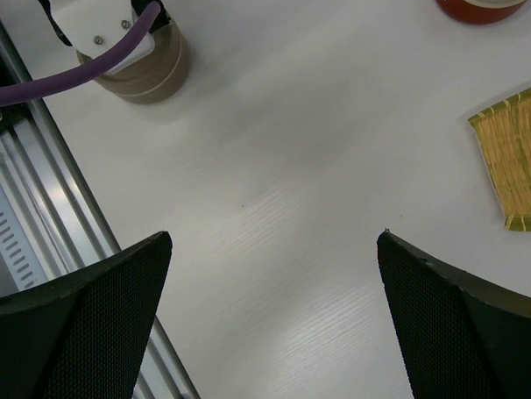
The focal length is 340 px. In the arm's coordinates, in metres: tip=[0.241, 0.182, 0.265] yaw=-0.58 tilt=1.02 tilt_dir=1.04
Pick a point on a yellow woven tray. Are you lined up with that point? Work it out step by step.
Yellow woven tray: pixel (519, 131)
Where the gripper would land if lowered vertically: (291, 239)
Error right in the picture ~ 0.246 m
Error up in the picture ~ 0.118 m
Picture right, in the arm's axes = (cos(yaw), sin(yaw)) = (cos(-0.58), sin(-0.58)) = (0.836, -0.548)
Picture up, in the arm's axes = (-sin(yaw), cos(yaw)) = (0.548, 0.836)
Move = error right * picture right + error up * picture up = 0.246 * (0.836, -0.548) + 0.118 * (0.548, 0.836) = (0.270, -0.036) m
Goal = tip + move = (0.241, 0.182) + (0.270, -0.036) = (0.511, 0.146) m
Length of the move = sqrt(0.270**2 + (-0.036)**2) = 0.272 m
Lined up (within 0.02 m)? 0.272 >= 0.02, so no
